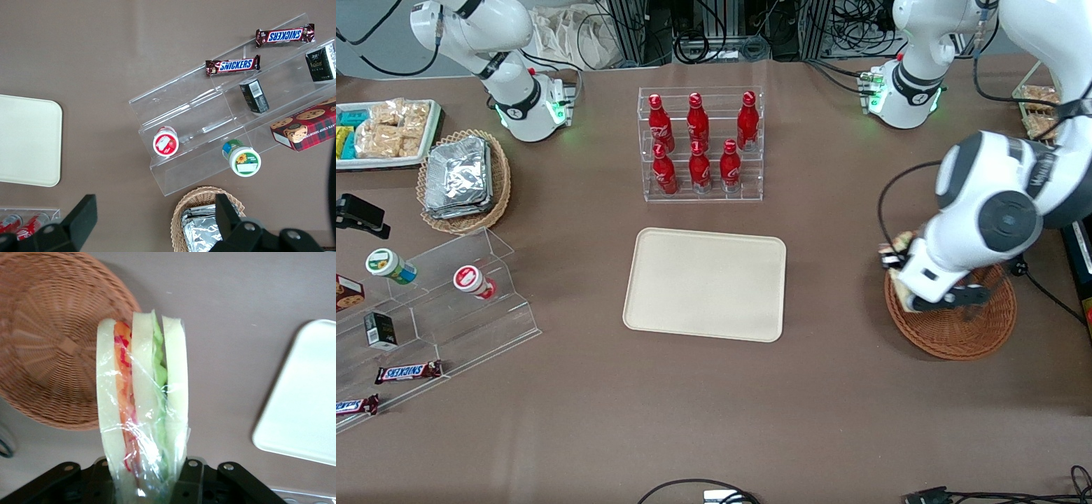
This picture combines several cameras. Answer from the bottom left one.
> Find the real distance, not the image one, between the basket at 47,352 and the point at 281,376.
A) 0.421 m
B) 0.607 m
A
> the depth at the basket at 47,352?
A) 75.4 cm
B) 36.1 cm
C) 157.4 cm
B
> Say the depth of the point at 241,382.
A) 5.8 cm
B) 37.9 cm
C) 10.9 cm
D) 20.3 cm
B
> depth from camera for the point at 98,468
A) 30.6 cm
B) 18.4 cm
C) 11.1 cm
C
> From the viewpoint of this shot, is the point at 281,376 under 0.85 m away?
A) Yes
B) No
A
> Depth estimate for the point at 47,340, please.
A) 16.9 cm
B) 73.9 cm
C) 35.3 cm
C
